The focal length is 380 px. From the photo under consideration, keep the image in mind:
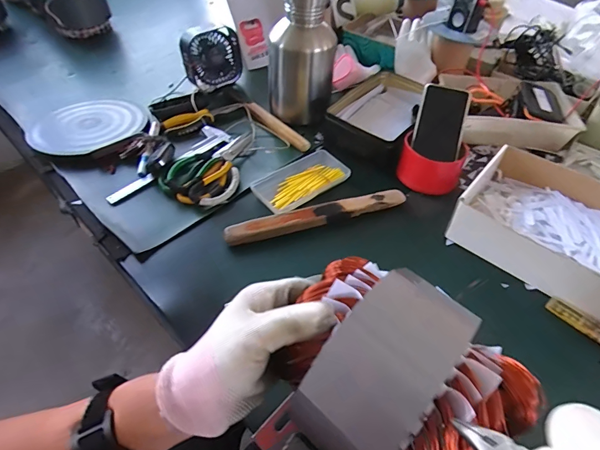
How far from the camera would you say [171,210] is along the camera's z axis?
587 millimetres

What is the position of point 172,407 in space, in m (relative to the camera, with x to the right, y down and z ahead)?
(-0.087, 0.126, 0.272)

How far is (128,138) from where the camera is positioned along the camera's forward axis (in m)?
0.67

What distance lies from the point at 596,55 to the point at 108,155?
1030 millimetres

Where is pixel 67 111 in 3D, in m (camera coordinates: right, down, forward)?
(-0.445, -0.220, 0.751)

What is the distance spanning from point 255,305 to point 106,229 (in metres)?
0.37

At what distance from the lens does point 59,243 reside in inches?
57.36

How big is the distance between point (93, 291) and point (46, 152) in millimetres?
864

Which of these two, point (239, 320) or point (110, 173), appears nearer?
point (239, 320)

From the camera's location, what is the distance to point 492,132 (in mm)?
686

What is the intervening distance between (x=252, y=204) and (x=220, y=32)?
1.370ft

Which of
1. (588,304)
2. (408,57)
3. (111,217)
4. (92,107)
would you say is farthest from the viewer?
(408,57)

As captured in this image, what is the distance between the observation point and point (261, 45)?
0.88 meters

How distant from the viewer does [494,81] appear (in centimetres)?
77.7

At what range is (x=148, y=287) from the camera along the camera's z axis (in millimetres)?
505

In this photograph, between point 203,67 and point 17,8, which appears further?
point 17,8

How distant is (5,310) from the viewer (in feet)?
4.58

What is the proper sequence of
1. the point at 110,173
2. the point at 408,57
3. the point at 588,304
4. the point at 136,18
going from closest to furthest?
the point at 588,304 < the point at 110,173 < the point at 408,57 < the point at 136,18

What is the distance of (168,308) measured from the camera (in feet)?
1.61

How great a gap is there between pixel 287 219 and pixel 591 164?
0.57 m

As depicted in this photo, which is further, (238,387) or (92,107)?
(92,107)

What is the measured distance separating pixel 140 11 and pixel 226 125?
23.36 inches

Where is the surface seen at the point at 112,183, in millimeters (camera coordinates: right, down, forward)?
(-300, -67, 628)
